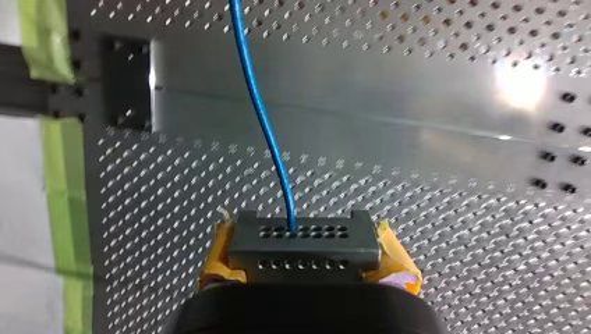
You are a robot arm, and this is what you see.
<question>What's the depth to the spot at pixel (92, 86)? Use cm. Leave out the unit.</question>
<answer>45.8</answer>
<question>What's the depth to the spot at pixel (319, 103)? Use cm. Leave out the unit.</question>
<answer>43.6</answer>
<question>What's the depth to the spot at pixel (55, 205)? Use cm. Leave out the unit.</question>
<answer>51.5</answer>
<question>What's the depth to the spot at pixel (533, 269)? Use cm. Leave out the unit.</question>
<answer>47.0</answer>
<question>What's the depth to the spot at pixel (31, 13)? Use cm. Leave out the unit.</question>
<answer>43.5</answer>
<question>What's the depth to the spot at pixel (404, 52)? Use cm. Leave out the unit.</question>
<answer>41.0</answer>
